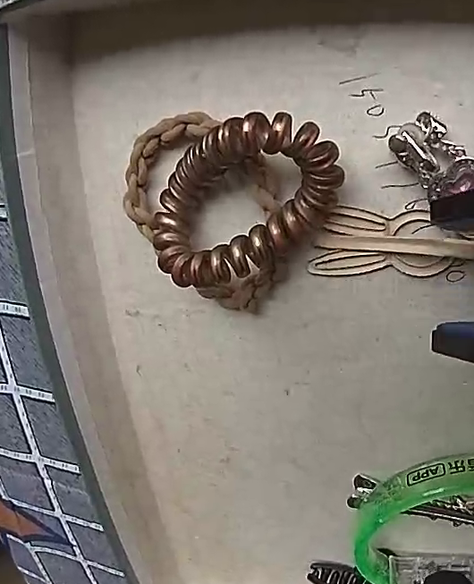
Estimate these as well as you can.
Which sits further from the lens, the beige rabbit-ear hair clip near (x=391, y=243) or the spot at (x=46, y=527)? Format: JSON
{"answer": "spot at (x=46, y=527)"}
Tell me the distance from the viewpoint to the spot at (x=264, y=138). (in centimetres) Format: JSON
{"answer_cm": 13}
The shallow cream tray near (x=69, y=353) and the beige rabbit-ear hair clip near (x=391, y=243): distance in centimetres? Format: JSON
{"answer_cm": 11}
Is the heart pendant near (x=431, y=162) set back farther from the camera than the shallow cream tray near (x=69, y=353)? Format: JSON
{"answer": false}
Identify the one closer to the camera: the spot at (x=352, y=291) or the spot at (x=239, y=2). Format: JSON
{"answer": "spot at (x=239, y=2)"}
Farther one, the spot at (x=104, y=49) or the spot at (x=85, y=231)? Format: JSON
{"answer": "spot at (x=85, y=231)"}
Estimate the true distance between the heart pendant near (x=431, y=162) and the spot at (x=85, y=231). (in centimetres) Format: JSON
{"answer_cm": 11}
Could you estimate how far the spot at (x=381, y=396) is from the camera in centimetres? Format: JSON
{"answer_cm": 17}
